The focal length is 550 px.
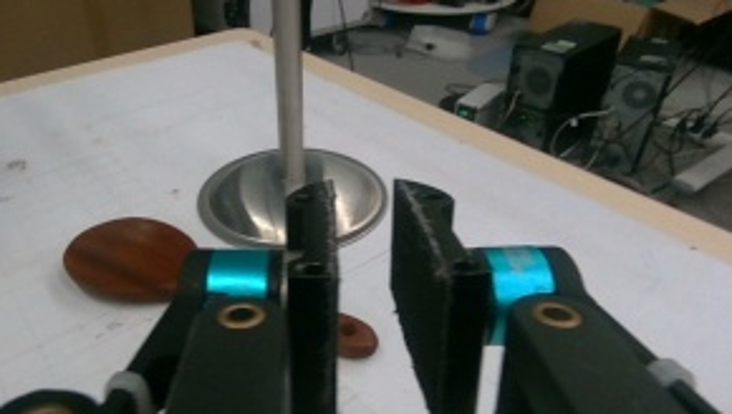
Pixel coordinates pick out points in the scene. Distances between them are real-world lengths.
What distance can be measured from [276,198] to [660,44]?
1784mm

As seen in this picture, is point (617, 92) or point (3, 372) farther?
point (617, 92)

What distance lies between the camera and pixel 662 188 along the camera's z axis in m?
1.739

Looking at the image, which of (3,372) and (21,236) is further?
(21,236)

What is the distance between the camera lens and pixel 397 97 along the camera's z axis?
62.2cm

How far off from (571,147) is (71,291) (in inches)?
68.06

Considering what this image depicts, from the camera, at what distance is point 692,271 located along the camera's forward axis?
37.9 cm

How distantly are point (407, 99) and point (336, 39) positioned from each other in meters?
2.271

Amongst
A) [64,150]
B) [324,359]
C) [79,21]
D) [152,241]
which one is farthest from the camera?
[79,21]

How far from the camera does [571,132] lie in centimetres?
177.7

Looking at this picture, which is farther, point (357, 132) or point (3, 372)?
point (357, 132)

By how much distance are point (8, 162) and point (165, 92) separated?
0.626 ft

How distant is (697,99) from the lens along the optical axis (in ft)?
7.596

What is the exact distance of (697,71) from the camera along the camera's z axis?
8.574 ft

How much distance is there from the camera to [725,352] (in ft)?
1.058

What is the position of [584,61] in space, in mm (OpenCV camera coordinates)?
(645, -434, 1715)

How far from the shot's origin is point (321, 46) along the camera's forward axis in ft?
8.915

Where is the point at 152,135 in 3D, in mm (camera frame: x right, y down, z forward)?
(-206, -70, 511)

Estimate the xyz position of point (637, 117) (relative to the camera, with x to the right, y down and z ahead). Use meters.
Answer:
(0.784, -0.262, 1.688)

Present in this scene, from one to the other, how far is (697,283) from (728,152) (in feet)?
5.489

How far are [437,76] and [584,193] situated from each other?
2.103 m

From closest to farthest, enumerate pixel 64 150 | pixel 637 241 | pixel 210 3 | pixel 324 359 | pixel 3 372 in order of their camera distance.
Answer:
pixel 324 359, pixel 3 372, pixel 637 241, pixel 64 150, pixel 210 3

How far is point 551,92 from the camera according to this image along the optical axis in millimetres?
1688
